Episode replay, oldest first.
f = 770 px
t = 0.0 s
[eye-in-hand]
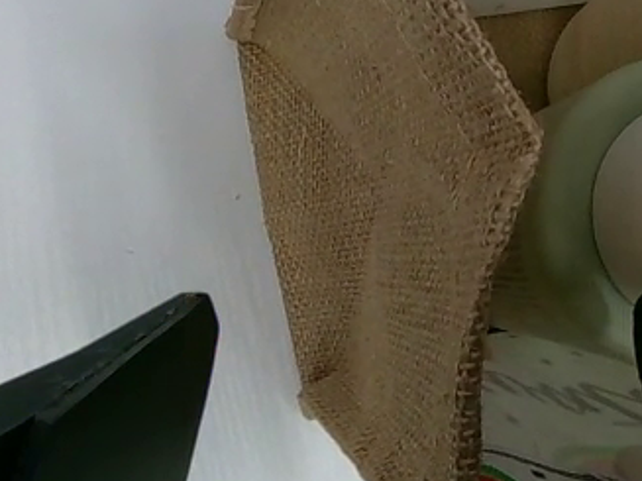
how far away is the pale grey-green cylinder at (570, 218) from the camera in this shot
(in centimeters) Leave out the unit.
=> 15.1
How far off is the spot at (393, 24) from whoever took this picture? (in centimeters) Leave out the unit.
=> 13.9
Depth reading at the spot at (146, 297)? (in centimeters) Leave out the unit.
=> 25.9
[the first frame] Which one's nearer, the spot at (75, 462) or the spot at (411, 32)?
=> spot at (75, 462)
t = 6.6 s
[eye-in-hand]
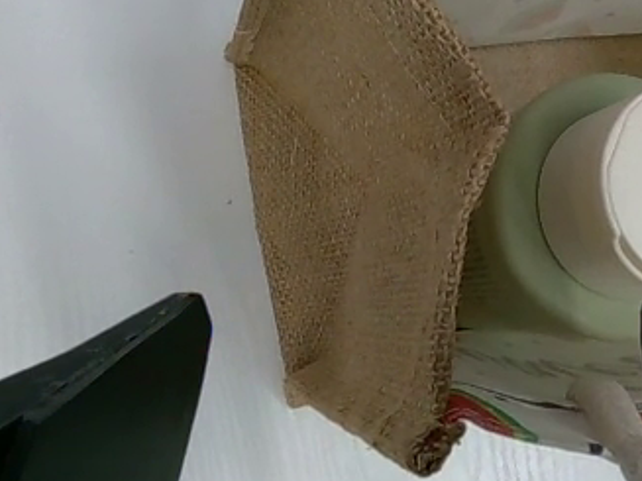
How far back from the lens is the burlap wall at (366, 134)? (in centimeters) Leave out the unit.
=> 22.1
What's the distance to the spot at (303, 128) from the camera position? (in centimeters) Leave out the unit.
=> 26.4
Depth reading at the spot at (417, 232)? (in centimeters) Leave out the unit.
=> 18.7
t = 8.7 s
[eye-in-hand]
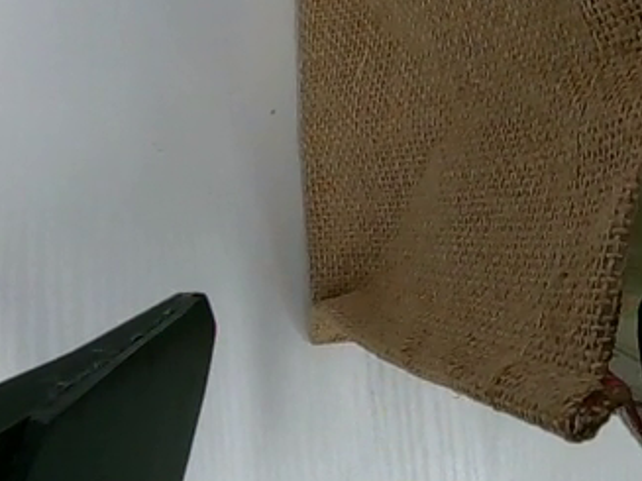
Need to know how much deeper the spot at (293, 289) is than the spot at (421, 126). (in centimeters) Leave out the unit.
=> 4.5
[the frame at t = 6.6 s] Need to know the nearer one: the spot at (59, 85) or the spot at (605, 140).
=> spot at (605, 140)
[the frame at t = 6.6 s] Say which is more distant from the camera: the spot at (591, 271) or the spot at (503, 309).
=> spot at (503, 309)
